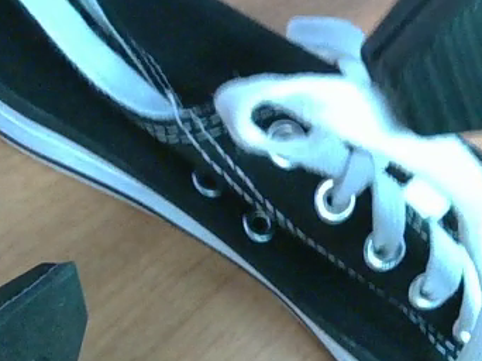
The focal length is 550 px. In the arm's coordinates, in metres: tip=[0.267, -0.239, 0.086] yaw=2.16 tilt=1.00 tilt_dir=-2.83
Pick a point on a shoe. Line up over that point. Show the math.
Shoe: at (416, 253)
Going straight down, the gripper lands at: (217, 340)
Gap right in the picture ≈ 0.033 m
Gap up in the picture ≈ 0.015 m
Picture right, in the arm's axes = (cos(yaw), sin(yaw)) = (cos(2.16), sin(2.16)) = (-0.556, 0.831)
Picture up, in the arm's axes = (-sin(yaw), cos(yaw)) = (-0.831, -0.556)
Move = gap right × picture right + gap up × picture up = 0.033 × (-0.556, 0.831) + 0.015 × (-0.831, -0.556) = (-0.031, 0.019) m
Goal = tip + move = (0.267, -0.239) + (-0.031, 0.019) = (0.236, -0.220) m
Length of the move = √((-0.031)² + 0.019²) = 0.036 m
Lined up before moving (within 0.02 m)? 0.036 ≥ 0.02, so no
